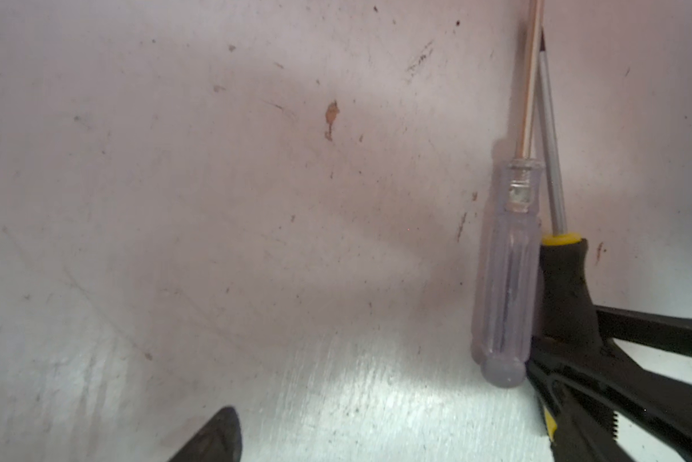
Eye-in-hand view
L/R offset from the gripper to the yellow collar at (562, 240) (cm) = 7 right
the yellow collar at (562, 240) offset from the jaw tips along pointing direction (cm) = 6
